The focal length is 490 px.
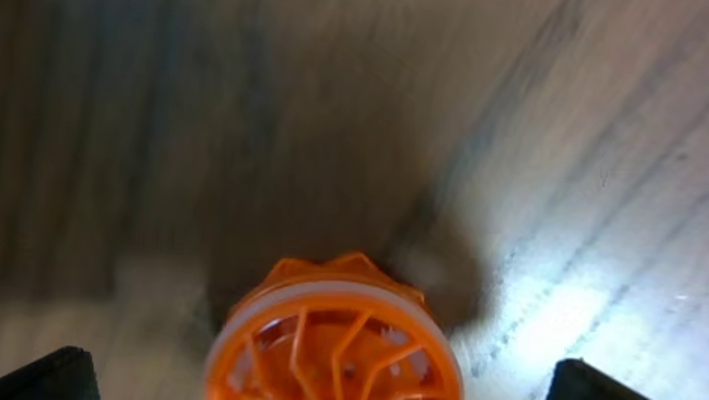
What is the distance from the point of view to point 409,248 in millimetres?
111

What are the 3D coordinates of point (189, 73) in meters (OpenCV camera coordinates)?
(-0.035, -0.026, 0.100)

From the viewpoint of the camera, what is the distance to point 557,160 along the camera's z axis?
0.108 metres

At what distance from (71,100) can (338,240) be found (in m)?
0.065

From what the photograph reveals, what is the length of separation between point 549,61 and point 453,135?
24 millimetres

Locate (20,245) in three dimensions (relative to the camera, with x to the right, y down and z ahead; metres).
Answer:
(-0.077, 0.010, 0.107)

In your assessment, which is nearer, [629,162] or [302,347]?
[302,347]

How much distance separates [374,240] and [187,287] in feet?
0.147

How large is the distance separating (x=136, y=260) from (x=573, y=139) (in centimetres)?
10.0

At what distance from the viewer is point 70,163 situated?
103 mm

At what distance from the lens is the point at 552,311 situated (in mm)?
116

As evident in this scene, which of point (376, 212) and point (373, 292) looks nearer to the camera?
point (373, 292)

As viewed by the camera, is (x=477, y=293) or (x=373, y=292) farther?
(x=477, y=293)

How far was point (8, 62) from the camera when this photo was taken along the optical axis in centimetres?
9.8

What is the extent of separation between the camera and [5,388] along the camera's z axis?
2.87 inches

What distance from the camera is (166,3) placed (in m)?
0.097

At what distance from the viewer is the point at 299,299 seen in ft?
0.290

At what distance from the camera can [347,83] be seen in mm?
103

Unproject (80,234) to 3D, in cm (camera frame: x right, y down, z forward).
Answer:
(-6.3, 0.8, 10.7)

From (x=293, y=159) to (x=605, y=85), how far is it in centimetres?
6.7

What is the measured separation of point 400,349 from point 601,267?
0.054m
